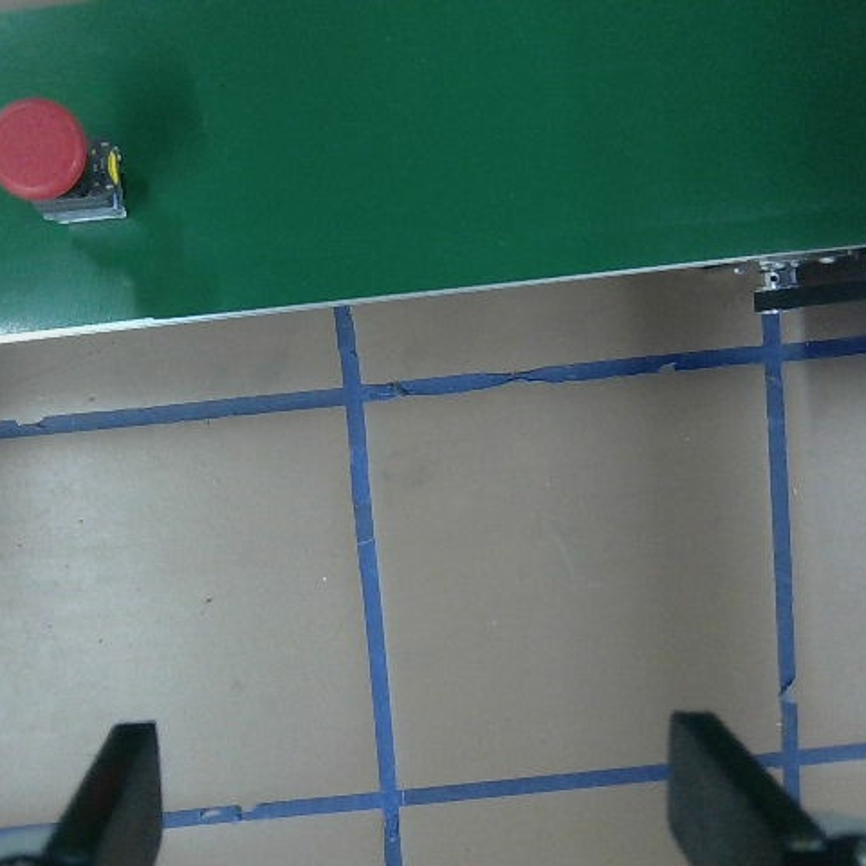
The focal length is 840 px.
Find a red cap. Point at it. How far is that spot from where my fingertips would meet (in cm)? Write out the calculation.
Where the fingertips would meet: pixel (408, 735), depth ≈ 16.0 cm
Red cap: pixel (36, 143), depth ≈ 33.6 cm
Ahead = object depth - fingertip depth = 33.6 - 16.0 = 17.6 cm
Right of the fingertips ≈ -13.6 cm
Down from the fingertips ≈ -17.4 cm
Straight-line distance = sqrt(ahead^2 + right^2 + down^2) = sqrt(17.6^2 + (-13.6)^2 + (-17.4)^2) = 28.2 cm
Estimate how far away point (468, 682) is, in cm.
48.8
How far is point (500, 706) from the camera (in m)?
0.490
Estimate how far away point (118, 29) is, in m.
0.386
